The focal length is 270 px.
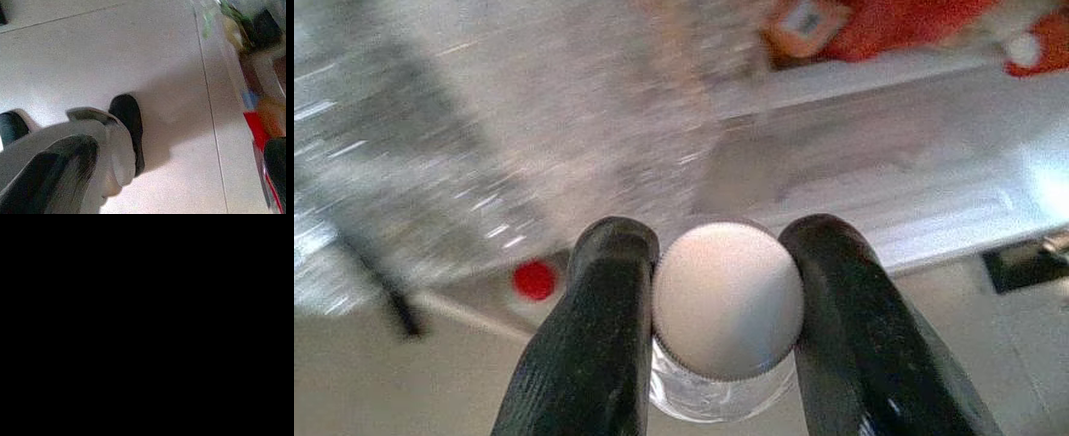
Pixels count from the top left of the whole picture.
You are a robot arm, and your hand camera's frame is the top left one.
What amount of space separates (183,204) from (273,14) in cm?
51.5

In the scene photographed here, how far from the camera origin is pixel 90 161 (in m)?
0.101

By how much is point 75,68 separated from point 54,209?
0.581 metres

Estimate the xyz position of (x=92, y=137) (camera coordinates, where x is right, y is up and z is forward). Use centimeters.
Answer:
(-2.0, -1.2, 10.6)

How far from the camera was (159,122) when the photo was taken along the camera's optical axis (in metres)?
0.633

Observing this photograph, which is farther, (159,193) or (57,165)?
(159,193)

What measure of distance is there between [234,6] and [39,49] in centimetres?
44.8

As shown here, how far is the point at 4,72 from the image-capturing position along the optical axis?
637 millimetres

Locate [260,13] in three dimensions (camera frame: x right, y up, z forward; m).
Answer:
(0.140, 0.111, 0.313)

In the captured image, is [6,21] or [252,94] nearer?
[252,94]

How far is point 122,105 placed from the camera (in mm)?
614

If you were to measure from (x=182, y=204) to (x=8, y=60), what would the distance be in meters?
0.541

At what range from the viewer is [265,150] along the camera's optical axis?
0.095 meters

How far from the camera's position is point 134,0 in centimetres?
58.7

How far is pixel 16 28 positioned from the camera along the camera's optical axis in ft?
2.028

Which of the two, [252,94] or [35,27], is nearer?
[252,94]

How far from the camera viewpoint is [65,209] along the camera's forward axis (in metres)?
0.074

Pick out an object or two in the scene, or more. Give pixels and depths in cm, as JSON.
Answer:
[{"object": "floor", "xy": [166, 50], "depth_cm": 59.9}]
